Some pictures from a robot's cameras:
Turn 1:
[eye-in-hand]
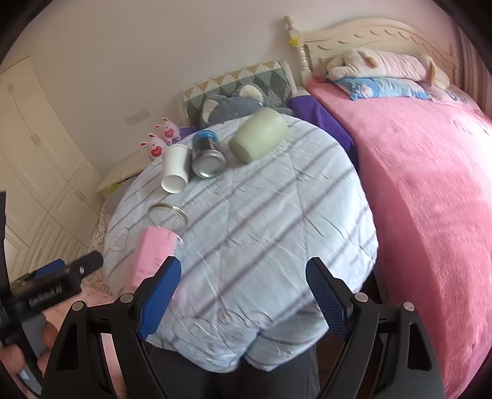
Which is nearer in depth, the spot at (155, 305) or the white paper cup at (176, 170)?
The spot at (155, 305).

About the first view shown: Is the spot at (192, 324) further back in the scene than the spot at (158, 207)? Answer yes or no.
No.

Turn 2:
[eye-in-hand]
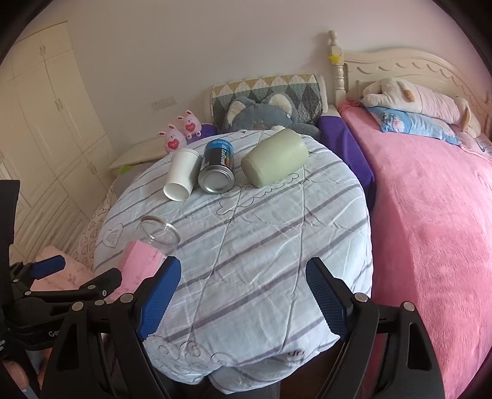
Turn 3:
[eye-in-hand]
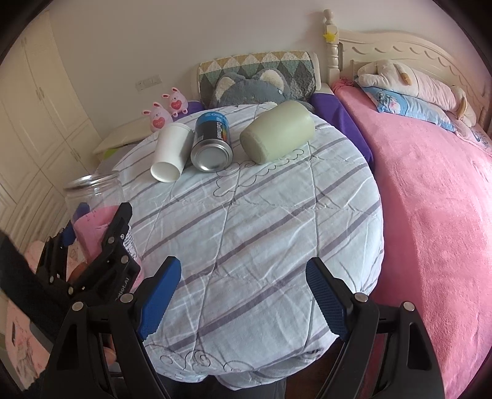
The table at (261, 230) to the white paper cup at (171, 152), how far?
Approximately 18.8 cm.

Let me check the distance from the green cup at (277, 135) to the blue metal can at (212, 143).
Approximately 9.2 cm.

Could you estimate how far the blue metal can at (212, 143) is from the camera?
Approximately 25.6 cm.

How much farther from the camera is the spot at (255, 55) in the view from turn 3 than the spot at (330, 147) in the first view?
50.7 cm.

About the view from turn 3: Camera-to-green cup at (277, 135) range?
Approximately 25.0 cm.

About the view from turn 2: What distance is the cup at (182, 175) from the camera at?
Approximately 33.2 cm.

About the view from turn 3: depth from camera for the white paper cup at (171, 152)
Approximately 27.5 cm.

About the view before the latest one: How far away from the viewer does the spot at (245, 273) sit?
Approximately 21.8 cm.

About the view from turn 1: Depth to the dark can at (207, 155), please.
Approximately 32.7 cm.

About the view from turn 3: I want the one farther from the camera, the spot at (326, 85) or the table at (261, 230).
The spot at (326, 85).

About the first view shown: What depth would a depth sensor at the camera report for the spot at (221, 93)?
Approximately 96.6 cm.

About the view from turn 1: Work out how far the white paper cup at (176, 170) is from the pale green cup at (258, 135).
Approximately 16.8 cm.

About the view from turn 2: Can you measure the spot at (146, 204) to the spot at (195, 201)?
Approximately 12.7 cm.

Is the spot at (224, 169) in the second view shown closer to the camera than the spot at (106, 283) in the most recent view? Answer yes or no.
No.

